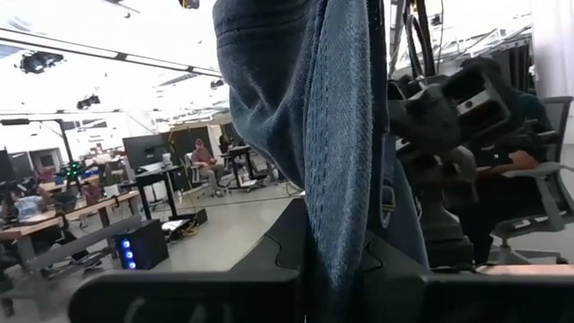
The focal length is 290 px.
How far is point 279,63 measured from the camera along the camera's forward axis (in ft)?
0.444

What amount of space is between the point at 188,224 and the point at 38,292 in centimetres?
194.7

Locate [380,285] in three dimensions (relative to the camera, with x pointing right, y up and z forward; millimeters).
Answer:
(16, -22, 51)

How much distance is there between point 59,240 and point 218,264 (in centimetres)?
164.4

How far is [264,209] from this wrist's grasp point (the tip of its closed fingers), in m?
4.680

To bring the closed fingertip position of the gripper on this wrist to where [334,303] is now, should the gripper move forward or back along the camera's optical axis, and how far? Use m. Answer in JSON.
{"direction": "back", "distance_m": 0.043}

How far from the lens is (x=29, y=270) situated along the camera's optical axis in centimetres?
262.0

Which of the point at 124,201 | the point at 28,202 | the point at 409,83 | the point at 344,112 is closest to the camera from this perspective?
the point at 344,112

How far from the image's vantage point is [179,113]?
5.326 meters

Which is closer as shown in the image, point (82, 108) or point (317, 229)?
point (317, 229)

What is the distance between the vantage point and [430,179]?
29.0 cm

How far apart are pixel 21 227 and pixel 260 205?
3043 mm

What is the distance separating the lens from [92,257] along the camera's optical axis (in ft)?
10.496

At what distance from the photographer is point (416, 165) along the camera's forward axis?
0.920 feet

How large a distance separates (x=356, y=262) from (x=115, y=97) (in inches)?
219.53

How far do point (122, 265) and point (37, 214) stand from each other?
3.148 feet

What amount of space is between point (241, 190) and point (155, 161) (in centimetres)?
231.3

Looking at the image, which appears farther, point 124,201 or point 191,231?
point 191,231

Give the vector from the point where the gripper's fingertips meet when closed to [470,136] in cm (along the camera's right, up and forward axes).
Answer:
(13.9, 4.1, 12.6)

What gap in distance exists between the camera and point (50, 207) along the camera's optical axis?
116.57 inches

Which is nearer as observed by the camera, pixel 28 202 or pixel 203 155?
pixel 28 202

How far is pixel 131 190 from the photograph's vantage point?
358.0cm

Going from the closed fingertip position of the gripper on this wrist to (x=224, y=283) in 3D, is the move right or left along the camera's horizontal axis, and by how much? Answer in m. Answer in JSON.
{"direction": "left", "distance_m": 0.018}

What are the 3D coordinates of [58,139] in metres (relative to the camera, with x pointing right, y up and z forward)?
(-3.319, 0.353, 4.143)

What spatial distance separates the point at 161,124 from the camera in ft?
16.928

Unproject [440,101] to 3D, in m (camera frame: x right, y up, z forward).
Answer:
(0.129, 0.053, 0.245)

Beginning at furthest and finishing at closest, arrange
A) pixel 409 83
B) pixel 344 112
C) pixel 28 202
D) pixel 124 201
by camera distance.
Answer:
pixel 124 201 > pixel 28 202 > pixel 409 83 > pixel 344 112
